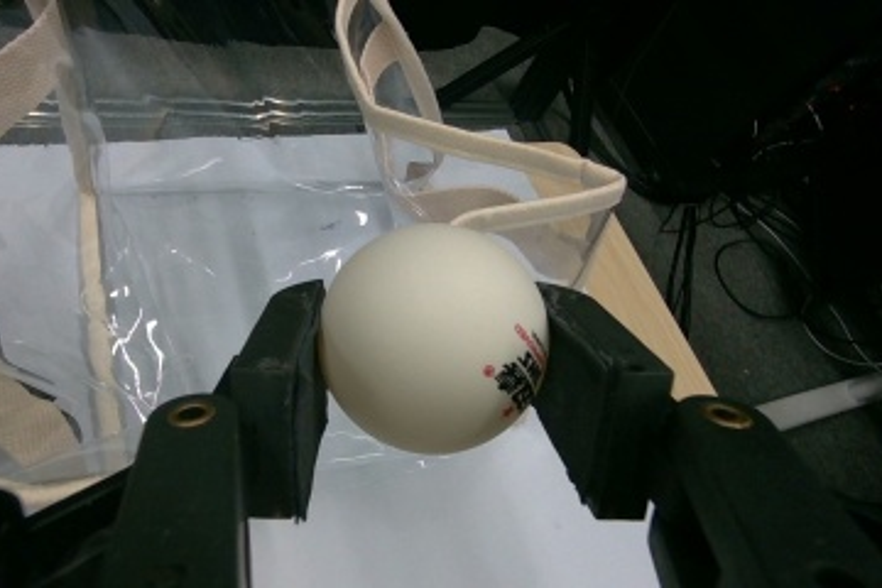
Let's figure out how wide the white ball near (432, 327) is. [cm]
3.6
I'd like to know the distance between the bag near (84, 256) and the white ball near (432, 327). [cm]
30.9
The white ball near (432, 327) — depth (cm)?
7.9
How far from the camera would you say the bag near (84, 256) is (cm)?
32.2
